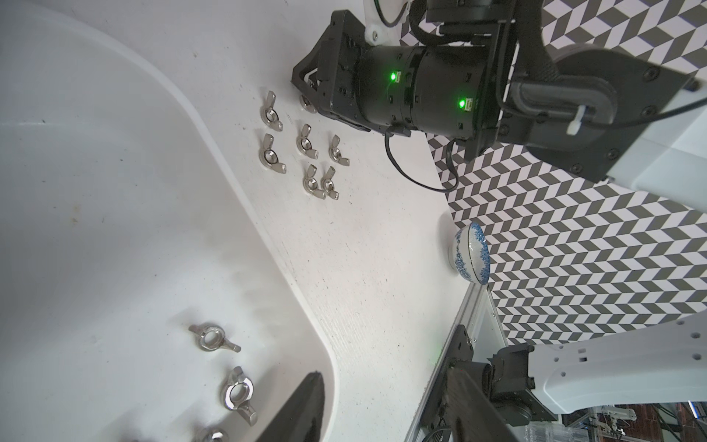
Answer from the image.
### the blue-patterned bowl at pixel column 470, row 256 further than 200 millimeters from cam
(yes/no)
yes

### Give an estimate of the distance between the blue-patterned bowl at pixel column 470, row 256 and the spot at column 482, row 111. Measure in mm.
308 millimeters

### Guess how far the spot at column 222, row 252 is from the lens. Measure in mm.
174 millimeters

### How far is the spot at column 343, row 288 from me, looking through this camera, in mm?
269 millimeters

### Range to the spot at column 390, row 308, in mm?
325 millimeters

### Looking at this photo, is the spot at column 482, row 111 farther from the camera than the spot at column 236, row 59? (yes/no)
no

